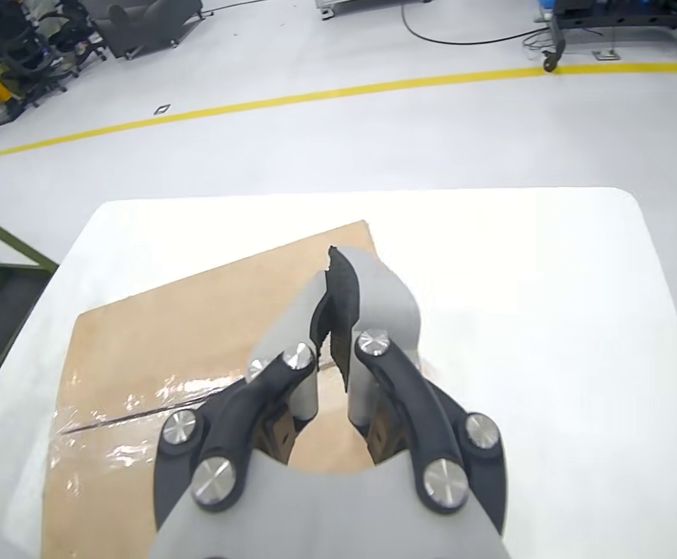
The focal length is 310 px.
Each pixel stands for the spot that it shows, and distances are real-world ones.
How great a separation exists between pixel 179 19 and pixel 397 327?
4.44m

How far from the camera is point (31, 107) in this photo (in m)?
3.18

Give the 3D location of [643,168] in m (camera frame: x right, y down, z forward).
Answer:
(1.261, -0.454, 1.155)

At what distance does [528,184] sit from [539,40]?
1.27m

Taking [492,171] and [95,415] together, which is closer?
[95,415]

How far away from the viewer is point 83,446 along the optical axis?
9.24 inches

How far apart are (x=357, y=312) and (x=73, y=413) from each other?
0.29 m

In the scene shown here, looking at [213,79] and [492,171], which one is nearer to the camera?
[492,171]

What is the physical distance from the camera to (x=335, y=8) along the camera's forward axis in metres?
2.62

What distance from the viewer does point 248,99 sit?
2.11m

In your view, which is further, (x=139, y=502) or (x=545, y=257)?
(x=545, y=257)

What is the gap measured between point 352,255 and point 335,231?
0.17 m

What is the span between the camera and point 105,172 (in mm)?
2048

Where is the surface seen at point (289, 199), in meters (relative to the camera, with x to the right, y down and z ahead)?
(-0.093, -0.144, 0.549)

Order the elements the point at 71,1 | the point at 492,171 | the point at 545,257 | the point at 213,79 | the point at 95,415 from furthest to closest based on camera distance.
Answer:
the point at 71,1, the point at 213,79, the point at 492,171, the point at 545,257, the point at 95,415

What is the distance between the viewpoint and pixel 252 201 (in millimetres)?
567

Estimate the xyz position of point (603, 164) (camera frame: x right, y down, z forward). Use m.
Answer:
(1.117, -0.481, 1.208)

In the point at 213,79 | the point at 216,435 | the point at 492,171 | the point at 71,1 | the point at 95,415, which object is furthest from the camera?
the point at 71,1

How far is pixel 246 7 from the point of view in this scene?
318.3cm

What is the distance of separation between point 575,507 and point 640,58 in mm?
2370

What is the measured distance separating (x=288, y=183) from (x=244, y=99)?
104.3 cm

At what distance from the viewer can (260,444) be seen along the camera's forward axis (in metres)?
0.07

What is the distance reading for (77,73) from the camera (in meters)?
3.37
